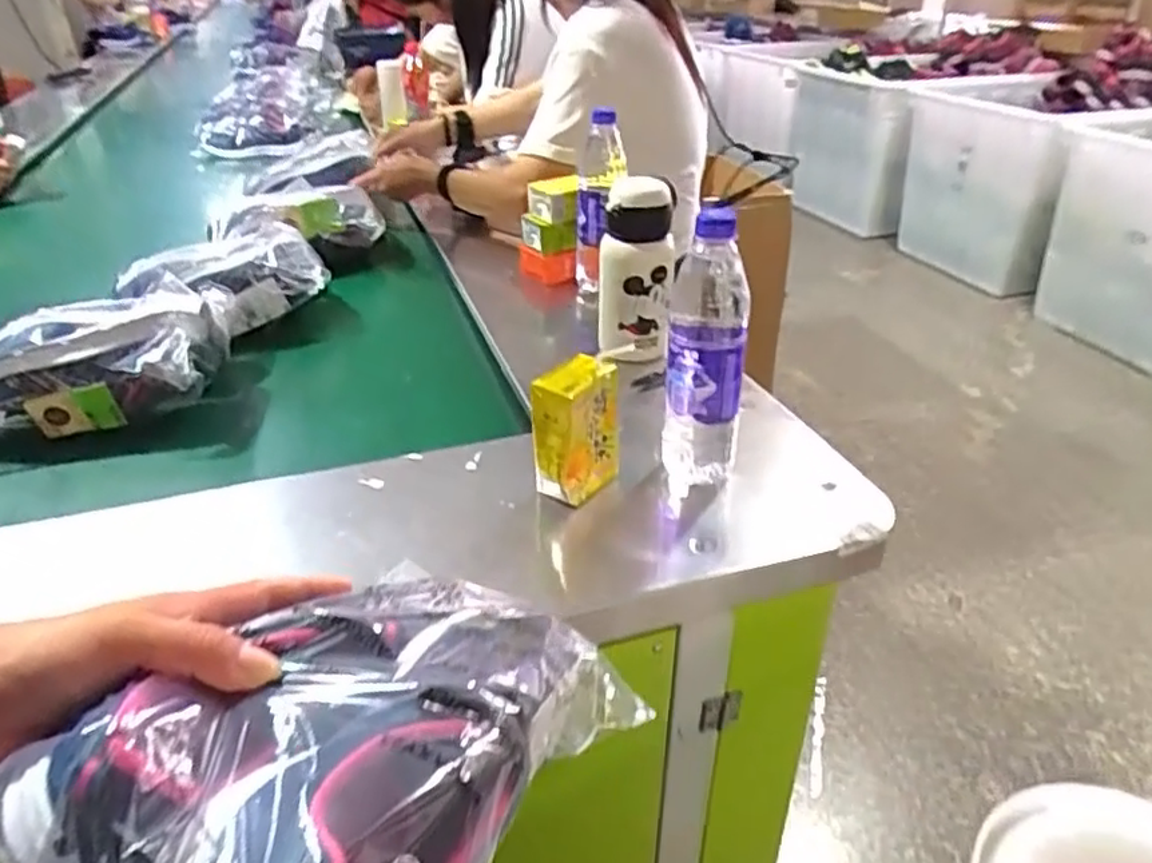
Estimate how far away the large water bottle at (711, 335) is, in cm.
64.8
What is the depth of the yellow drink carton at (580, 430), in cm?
65.7
